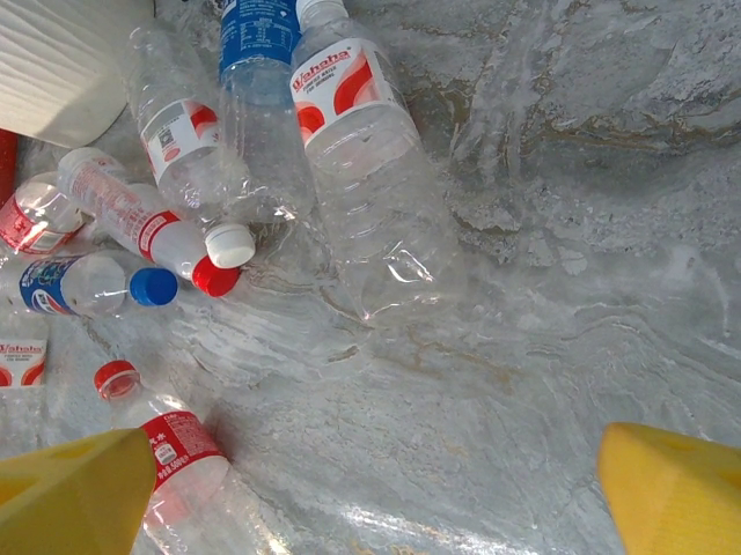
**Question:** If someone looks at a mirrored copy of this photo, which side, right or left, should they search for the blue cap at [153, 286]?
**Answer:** Right

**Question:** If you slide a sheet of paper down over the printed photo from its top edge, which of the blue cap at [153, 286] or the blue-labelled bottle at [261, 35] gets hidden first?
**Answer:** The blue-labelled bottle

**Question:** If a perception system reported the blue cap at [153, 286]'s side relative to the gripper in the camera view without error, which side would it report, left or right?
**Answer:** Left

